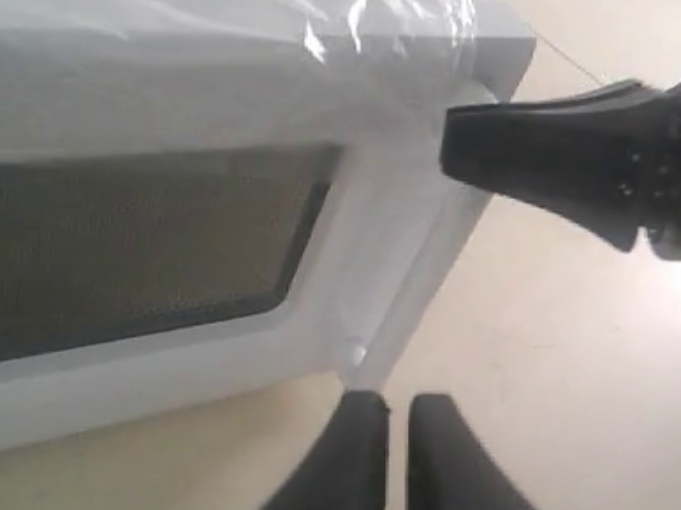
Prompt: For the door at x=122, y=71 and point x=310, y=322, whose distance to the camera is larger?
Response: Point x=310, y=322 lies farther out.

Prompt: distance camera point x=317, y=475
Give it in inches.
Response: It's roughly 3.6 inches from the lens.

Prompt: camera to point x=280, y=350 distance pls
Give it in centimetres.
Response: 45.6 centimetres from the camera.

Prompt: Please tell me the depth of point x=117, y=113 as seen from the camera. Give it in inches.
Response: That's 10.3 inches.

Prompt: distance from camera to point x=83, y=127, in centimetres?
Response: Its depth is about 26.1 centimetres.

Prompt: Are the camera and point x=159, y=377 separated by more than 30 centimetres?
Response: Yes.

